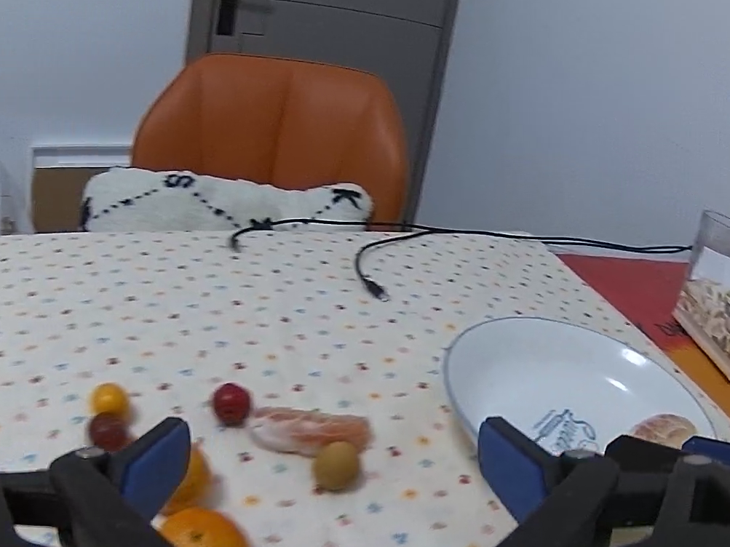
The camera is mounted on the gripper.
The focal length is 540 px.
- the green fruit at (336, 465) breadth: 3 centimeters.
